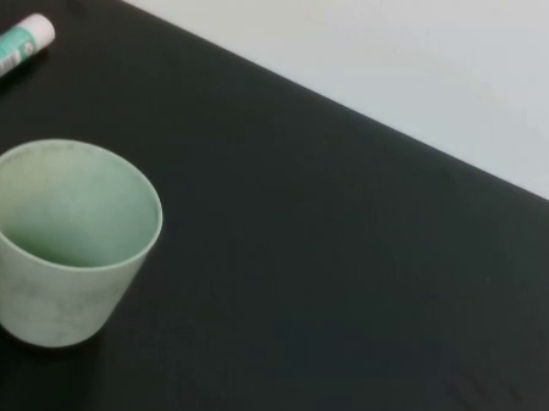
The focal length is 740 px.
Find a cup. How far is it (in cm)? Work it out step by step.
Location: (71, 212)
Endpoints: (66, 141), (81, 340)
Apparent size = √((81 - 66)² + (340 - 141)²) = 200 px
True size ≈ 10.5 cm
Distance from the camera = focal length · true size / apparent size = 740 · 10.5 / 200 = 38.9 cm
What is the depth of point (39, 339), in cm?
38.7
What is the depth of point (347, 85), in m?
0.660
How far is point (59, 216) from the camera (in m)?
0.401
